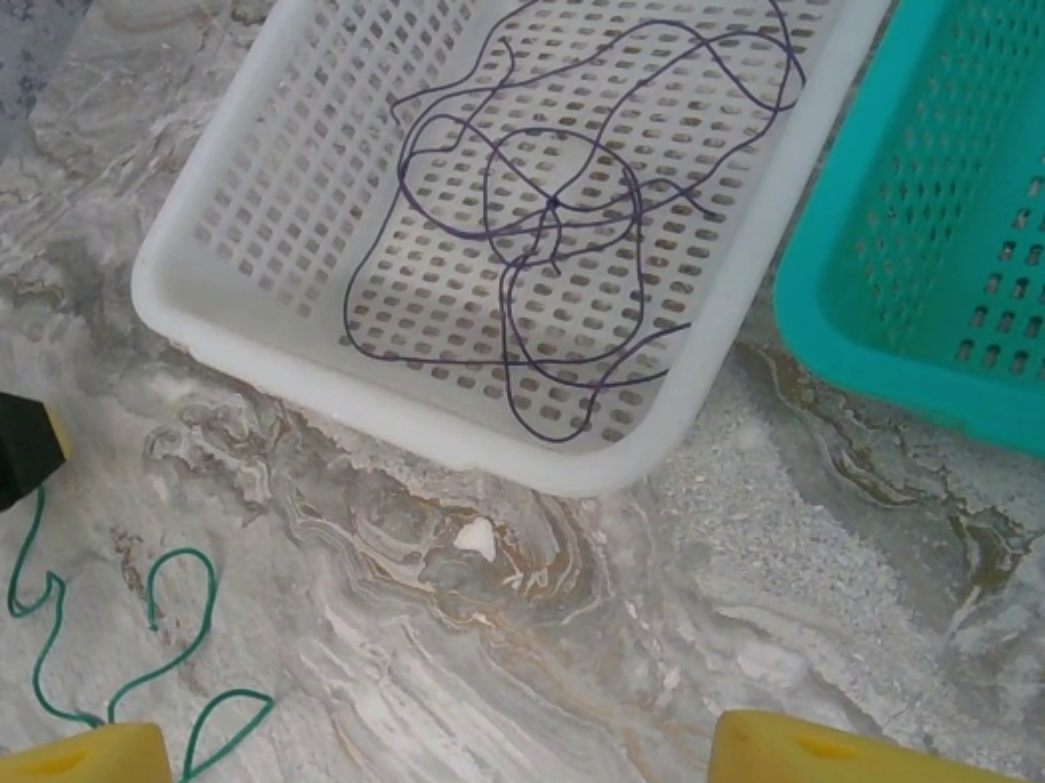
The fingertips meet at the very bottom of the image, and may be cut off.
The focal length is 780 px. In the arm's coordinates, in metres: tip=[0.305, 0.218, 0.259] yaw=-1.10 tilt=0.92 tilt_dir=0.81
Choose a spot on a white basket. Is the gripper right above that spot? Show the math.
White basket: at (260, 236)
Spot straight below the gripper: (689, 774)
Gap right in the image ≈ -0.163 m
Gap up in the image ≈ 0.253 m
Image right, in the arm's axes = (cos(yaw), sin(yaw)) = (cos(-1.10), sin(-1.10)) = (0.454, -0.891)
Image up, in the arm's axes = (-sin(yaw), cos(yaw)) = (0.891, 0.454)
Move = gap right × image right + gap up × image up = -0.163 × (0.454, -0.891) + 0.253 × (0.891, 0.454) = (0.151, 0.260) m
Goal = tip + move = (0.305, 0.218) + (0.151, 0.260) = (0.456, 0.478) m
Length of the move = √(0.151² + 0.260²) = 0.301 m
Lined up (within 0.02 m)? 0.301 ≥ 0.02, so no
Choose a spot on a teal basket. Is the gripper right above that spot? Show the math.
Teal basket: at (922, 278)
Spot straight below the gripper: (689, 774)
Gap right in the image ≈ 0.114 m
Gap up in the image ≈ 0.175 m
Image right, in the arm's axes = (cos(yaw), sin(yaw)) = (cos(-1.10), sin(-1.10)) = (0.454, -0.891)
Image up, in the arm's axes = (-sin(yaw), cos(yaw)) = (0.891, 0.454)
Move = gap right × image right + gap up × image up = 0.114 × (0.454, -0.891) + 0.175 × (0.891, 0.454) = (0.208, -0.022) m
Goal = tip + move = (0.305, 0.218) + (0.208, -0.022) = (0.513, 0.196) m
Length of the move = √(0.208² + (-0.022)²) = 0.209 m
Lined up (within 0.02 m)? 0.209 ≥ 0.02, so no
